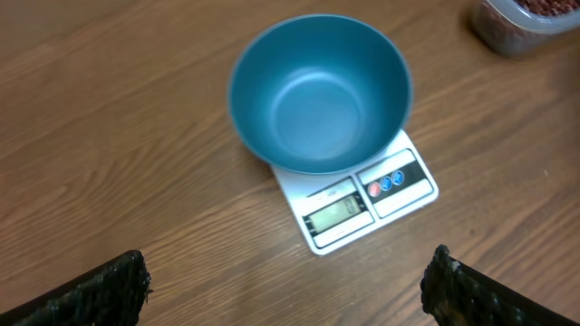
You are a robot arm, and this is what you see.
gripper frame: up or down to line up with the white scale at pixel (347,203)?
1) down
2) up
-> 1
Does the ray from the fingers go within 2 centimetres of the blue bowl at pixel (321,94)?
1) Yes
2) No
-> 2
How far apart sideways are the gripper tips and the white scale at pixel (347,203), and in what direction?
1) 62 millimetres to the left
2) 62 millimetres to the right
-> 2
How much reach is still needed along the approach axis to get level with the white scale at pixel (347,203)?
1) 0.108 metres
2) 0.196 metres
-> 2
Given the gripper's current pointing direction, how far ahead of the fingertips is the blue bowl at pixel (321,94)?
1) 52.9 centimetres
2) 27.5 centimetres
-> 2
